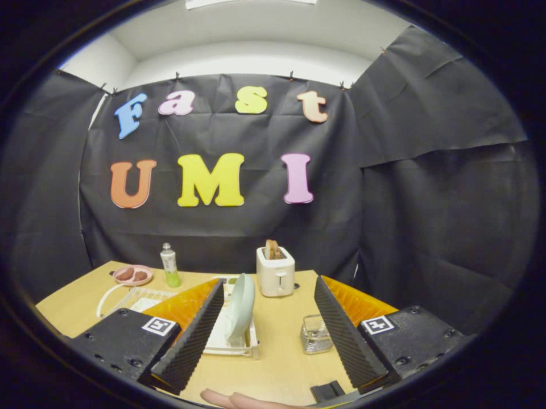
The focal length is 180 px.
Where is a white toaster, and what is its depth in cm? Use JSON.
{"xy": [274, 270], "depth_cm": 60.2}
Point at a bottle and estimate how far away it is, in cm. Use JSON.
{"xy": [168, 254], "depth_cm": 60.8}
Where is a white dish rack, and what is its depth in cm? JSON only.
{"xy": [143, 297], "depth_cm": 43.5}
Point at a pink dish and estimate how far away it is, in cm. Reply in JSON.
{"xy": [140, 271], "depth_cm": 63.8}
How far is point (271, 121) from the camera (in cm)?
97.4
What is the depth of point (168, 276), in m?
0.601
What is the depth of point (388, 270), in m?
0.716
